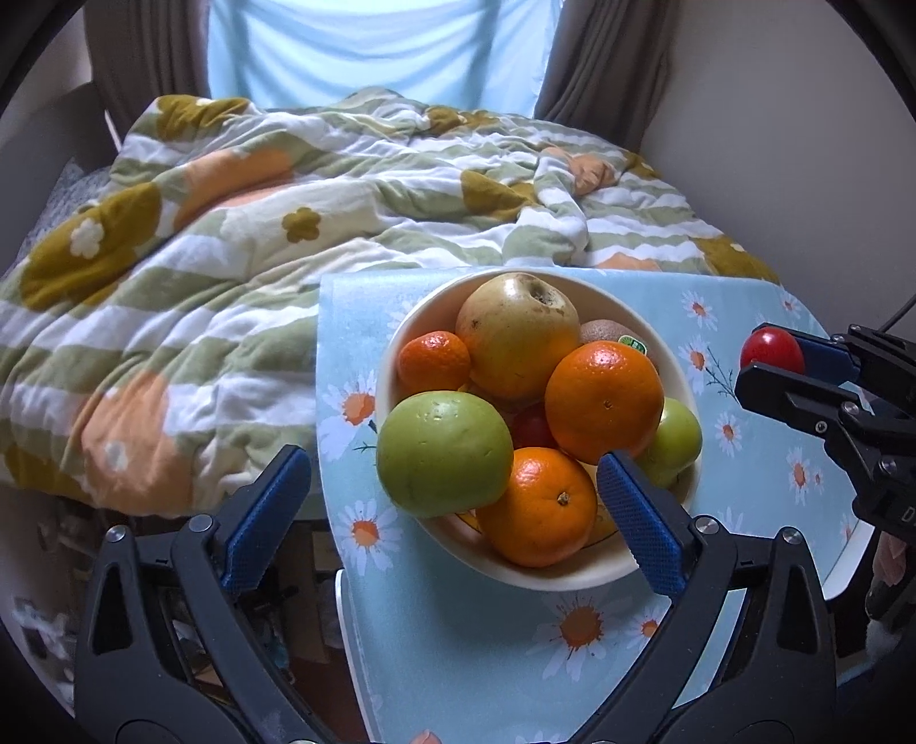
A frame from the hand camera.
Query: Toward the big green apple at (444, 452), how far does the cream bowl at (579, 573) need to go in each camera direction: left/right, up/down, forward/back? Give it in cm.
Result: 6.1 cm left / 7.0 cm up / 2.3 cm back
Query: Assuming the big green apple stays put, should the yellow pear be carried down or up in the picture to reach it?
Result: Down
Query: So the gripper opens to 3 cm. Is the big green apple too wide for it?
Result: Yep
